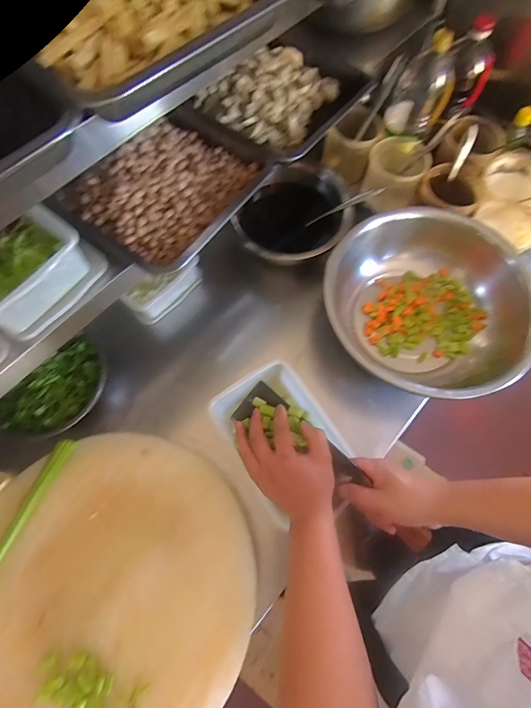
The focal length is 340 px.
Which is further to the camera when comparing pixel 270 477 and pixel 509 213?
pixel 509 213

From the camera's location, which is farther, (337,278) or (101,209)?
(337,278)

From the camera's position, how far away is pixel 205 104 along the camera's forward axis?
2.069 feet

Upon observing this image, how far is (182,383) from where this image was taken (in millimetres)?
771

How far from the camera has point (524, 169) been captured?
2.706ft

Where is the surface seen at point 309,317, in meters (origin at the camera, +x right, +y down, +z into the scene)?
(0.113, -0.093, 0.873)

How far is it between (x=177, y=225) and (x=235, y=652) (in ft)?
2.131

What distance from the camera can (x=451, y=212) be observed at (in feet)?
2.337

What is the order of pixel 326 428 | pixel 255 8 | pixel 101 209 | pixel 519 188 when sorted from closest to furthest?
pixel 255 8 < pixel 101 209 < pixel 326 428 < pixel 519 188

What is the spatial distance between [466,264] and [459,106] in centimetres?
37.7

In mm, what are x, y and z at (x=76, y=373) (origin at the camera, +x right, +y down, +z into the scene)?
(-354, 37, 644)

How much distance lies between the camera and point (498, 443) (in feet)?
5.341

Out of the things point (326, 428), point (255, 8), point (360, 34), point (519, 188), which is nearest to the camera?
point (255, 8)

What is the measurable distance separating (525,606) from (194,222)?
59.6 cm

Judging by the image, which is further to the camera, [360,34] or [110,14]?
[360,34]

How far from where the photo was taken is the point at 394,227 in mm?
734

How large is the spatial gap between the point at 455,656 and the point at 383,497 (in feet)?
0.541

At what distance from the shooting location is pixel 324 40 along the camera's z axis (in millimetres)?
752

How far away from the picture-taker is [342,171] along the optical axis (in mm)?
864

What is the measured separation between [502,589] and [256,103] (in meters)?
0.767

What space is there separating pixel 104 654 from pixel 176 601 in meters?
0.120

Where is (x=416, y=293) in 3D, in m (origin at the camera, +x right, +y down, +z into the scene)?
(0.334, -0.135, 0.760)

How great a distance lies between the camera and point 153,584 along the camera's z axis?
544mm
